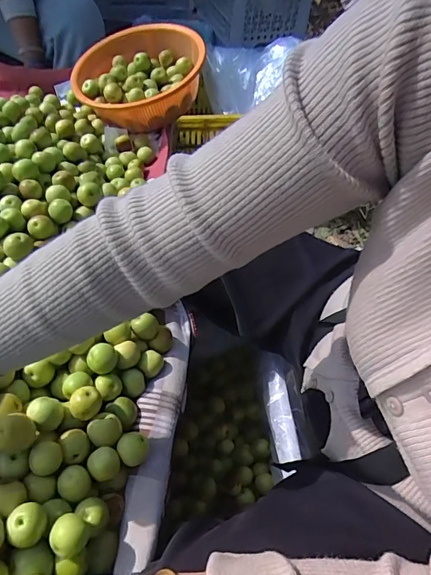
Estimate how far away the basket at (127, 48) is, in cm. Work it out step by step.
Endpoints: (70, 78), (199, 77)
Real span ≈ 26.1 cm
Apparent span = √((199 - 70)² + (78 - 77)²) = 129 px
Focal length ≈ 400 px
Distance from the camera = focal length × real span / apparent span = 400 × 26.1 / 129 = 80.9 cm
